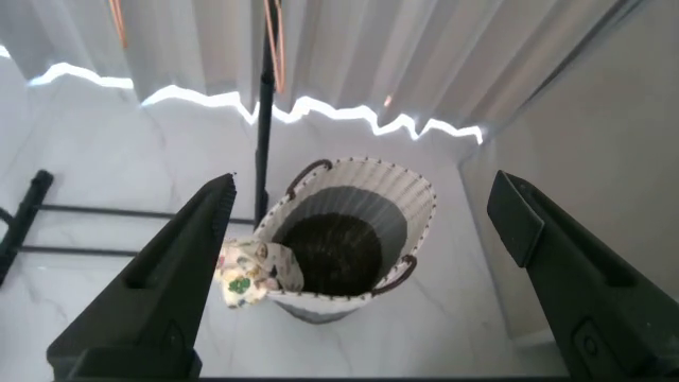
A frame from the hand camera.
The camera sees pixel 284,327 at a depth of 1086 millimeters.
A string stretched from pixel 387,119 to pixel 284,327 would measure 992 millimeters.
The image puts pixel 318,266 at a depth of 1195 millimeters.
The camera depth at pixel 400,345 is 1140 millimeters.
